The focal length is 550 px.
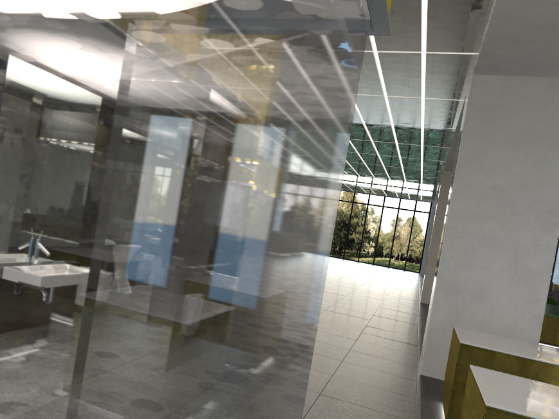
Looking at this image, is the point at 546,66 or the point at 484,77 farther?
the point at 484,77

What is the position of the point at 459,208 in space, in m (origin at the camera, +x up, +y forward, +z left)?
(0.02, 10.59, -3.05)

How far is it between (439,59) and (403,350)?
5986mm

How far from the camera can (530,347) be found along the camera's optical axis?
326 inches

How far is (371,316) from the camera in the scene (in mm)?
17011

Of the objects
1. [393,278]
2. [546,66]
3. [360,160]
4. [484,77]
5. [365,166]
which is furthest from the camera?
[393,278]

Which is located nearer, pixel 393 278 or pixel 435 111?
pixel 435 111

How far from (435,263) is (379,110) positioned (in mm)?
9210

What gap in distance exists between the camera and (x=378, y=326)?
597 inches

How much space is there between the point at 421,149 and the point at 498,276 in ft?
44.2

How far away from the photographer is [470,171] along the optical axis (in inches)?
417

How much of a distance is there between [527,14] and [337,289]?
1598 centimetres

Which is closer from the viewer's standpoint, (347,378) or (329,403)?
(329,403)

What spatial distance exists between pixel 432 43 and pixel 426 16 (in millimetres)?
1200

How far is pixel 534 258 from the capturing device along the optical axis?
10.3m

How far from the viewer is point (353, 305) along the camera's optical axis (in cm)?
1859

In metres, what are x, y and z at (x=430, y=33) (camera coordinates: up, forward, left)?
(3.04, 10.38, -2.53)

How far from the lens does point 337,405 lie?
24.9 ft

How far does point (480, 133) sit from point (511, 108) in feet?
1.97

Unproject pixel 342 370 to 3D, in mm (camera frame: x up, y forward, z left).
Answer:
(-2674, 9567, -1004)

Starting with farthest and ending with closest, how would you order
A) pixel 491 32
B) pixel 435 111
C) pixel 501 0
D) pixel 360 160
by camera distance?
1. pixel 360 160
2. pixel 435 111
3. pixel 491 32
4. pixel 501 0

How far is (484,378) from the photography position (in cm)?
557

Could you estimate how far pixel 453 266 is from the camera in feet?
34.6
